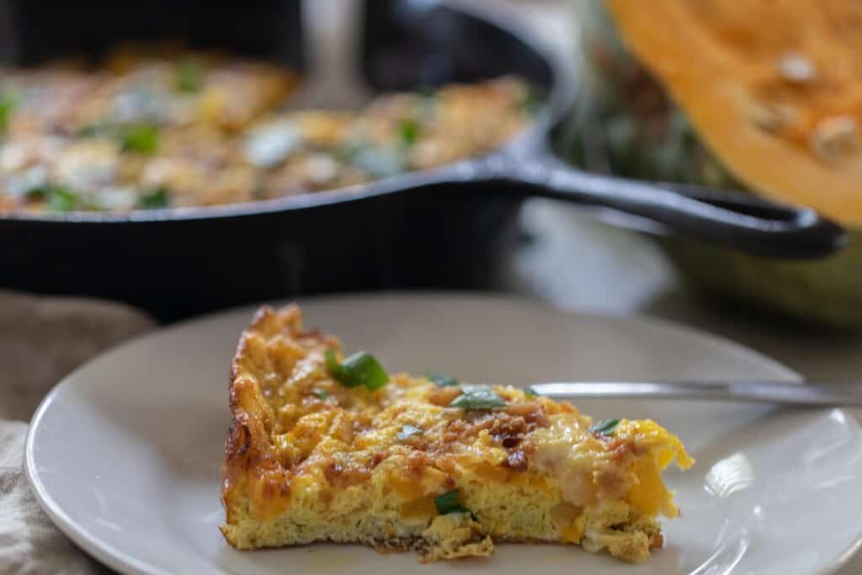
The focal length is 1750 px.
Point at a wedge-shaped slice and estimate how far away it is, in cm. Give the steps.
Pixel: (425, 459)
Opposite edges: (231, 431), (670, 497)
Size in the image = sqrt((670 - 231)^2 + (497 - 431)^2) = 444 px
Real size ≈ 11.9 cm
Distance = focal length * real size / size in the image = 1750 * 11.9 / 444 = 46.9 cm
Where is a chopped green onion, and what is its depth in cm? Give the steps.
Pixel: (357, 370)
Opposite edges: (326, 362), (388, 379)
Size in the image = sqrt((388 - 326)^2 + (379 - 362)^2) = 64 px
Real size ≈ 1.9 cm
Distance = focal length * real size / size in the image = 1750 * 1.9 / 64 = 52.0 cm
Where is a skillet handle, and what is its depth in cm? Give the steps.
Pixel: (676, 207)
Opposite edges: (479, 168), (847, 243)
Size in the image = sqrt((847 - 479)^2 + (243 - 168)^2) = 376 px
Real size ≈ 11.5 cm
Distance = focal length * real size / size in the image = 1750 * 11.5 / 376 = 53.5 cm
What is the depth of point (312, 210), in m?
0.56
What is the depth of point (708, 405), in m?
0.54
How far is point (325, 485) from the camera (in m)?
0.47
